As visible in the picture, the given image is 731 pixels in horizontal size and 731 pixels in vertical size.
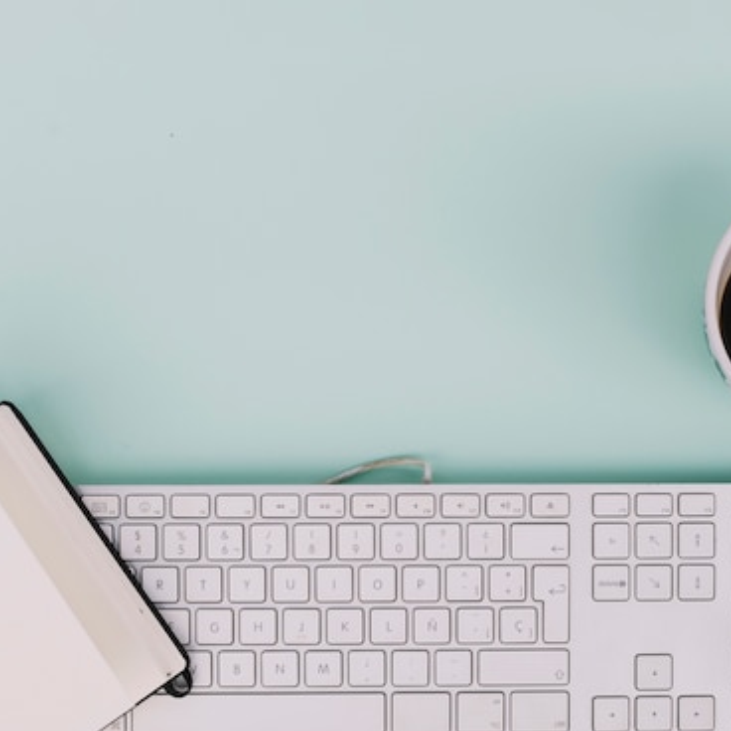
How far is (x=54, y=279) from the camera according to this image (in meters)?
0.73

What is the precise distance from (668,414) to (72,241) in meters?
0.41

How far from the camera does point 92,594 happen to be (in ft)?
2.22

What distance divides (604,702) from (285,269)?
340mm

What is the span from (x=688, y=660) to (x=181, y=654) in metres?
0.31

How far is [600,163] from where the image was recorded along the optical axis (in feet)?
2.33

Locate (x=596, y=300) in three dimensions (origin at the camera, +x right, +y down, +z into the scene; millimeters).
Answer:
(151, -42, 716)

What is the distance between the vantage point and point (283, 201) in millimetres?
716

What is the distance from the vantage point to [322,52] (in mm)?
708

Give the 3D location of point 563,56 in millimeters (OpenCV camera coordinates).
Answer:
(129, -201, 704)

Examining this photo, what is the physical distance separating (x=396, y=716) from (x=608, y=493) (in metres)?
0.19

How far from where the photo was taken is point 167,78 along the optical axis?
2.34ft

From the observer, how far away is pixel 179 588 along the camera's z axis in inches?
27.8

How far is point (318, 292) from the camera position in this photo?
719mm

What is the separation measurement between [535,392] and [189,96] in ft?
0.98

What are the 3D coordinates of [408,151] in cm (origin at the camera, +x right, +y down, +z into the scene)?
(3, -14, 71)

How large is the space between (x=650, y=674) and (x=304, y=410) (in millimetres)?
274

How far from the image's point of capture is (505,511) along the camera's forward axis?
697mm
